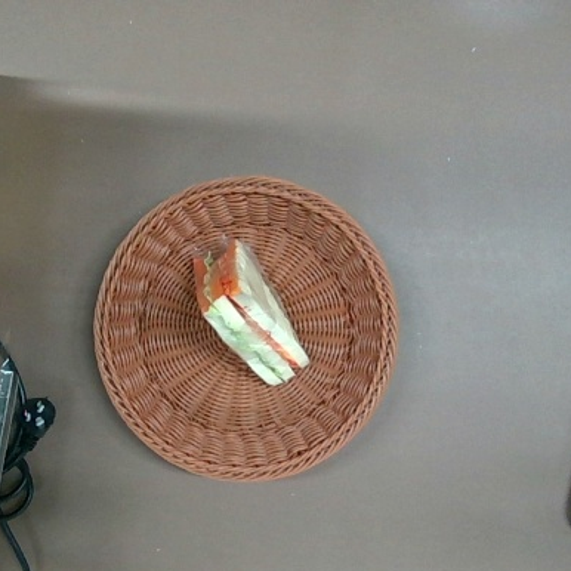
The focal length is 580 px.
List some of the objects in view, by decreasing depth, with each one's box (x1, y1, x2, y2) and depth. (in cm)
1. brown wicker basket: [95, 178, 398, 481], 59.0 cm
2. wrapped sandwich: [194, 240, 309, 385], 46.7 cm

